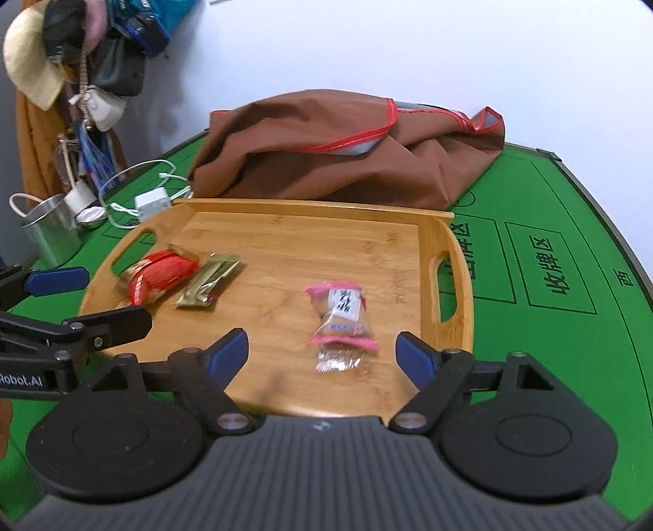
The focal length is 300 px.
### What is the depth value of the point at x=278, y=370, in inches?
about 8.4 inches

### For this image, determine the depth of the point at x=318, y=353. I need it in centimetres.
about 21.9 centimetres

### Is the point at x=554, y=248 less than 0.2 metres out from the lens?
no

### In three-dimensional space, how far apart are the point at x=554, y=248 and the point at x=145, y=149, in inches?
about 51.1 inches

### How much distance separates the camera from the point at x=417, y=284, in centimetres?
about 27.2 centimetres

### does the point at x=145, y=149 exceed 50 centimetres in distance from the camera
yes

